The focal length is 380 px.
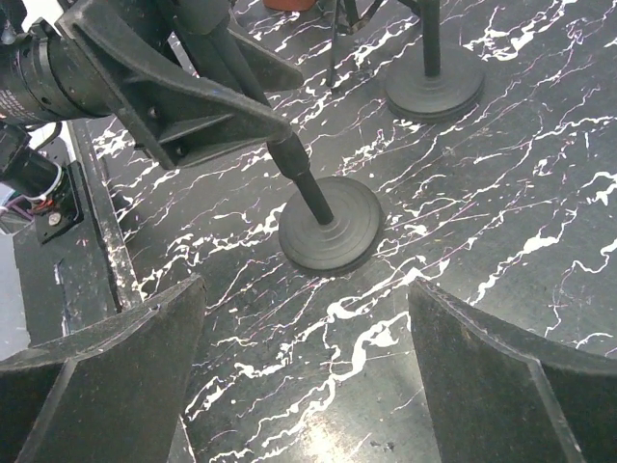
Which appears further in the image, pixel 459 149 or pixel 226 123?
pixel 459 149

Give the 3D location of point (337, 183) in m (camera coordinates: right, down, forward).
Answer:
(0.031, -0.055, 0.406)

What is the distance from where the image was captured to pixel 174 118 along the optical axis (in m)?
0.225

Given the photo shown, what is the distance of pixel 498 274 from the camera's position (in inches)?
12.74

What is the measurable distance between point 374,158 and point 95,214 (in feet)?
1.275

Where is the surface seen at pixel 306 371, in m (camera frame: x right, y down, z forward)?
(-0.003, 0.122, 0.338)

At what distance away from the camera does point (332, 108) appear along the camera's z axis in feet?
1.526

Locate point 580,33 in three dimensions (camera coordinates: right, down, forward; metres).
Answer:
(0.294, -0.218, 0.404)

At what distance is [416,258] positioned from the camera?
35.2cm

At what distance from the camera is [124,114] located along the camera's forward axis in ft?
0.687

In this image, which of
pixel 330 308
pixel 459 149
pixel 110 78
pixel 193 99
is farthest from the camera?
pixel 459 149

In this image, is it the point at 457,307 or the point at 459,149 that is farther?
the point at 459,149

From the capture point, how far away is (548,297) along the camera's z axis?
0.999ft

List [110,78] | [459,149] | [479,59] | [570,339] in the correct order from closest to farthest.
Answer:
[110,78], [570,339], [459,149], [479,59]

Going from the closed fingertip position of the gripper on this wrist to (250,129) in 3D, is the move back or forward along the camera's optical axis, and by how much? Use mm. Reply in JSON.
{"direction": "forward", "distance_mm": 80}

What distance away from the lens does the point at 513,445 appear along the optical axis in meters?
0.073

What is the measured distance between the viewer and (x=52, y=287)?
0.478 m

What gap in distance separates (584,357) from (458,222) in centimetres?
29.7

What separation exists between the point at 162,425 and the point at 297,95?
1.493 ft

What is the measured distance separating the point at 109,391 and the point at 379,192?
0.346 m

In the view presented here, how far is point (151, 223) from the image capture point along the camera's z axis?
47.4cm

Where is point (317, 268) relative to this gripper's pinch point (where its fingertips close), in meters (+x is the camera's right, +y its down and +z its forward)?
(0.010, 0.012, 0.217)

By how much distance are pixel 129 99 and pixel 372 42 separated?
0.388m

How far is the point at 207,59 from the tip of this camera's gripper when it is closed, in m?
0.148

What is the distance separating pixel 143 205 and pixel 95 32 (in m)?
0.345

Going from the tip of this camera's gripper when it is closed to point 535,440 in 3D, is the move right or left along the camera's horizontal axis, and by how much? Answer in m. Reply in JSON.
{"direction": "right", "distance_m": 0.042}
